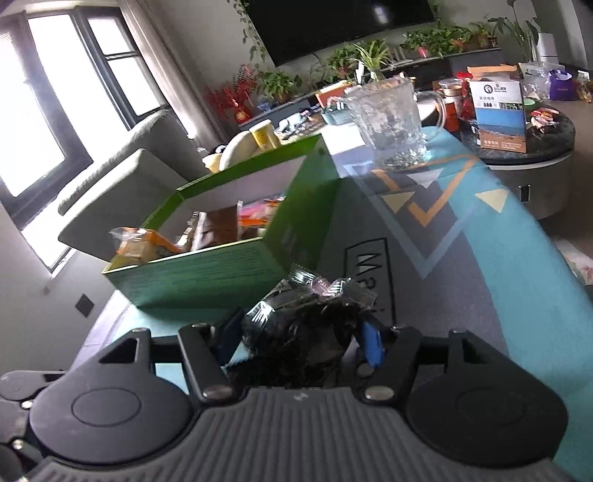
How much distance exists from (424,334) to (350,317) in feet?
0.210

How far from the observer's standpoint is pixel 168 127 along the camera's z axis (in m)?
0.645

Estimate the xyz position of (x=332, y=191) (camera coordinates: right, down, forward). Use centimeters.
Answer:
(3.9, -6.5, 31.8)

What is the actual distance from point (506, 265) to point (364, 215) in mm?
150

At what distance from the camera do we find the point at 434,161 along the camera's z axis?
0.289 m

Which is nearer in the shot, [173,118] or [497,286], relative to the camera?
[497,286]

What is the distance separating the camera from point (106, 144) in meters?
1.461

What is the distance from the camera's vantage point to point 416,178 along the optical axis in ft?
0.919

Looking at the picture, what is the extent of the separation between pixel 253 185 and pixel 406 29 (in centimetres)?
257.0

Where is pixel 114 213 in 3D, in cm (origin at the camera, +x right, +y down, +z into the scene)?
(-53.9, -9.8, 67.1)

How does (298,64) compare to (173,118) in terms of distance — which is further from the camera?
(298,64)

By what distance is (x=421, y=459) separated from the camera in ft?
0.113

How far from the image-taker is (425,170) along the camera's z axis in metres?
0.284

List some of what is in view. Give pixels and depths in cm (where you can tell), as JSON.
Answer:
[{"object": "grey sofa", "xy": [122, 182], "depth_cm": 57.5}, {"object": "dark clear snack bag", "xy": [304, 327]}, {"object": "round side table", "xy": [526, 156], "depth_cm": 49.1}]

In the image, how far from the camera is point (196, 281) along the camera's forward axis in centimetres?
23.3

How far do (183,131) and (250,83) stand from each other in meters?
1.893

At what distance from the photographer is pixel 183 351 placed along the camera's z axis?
7.5 cm

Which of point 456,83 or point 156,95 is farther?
point 156,95
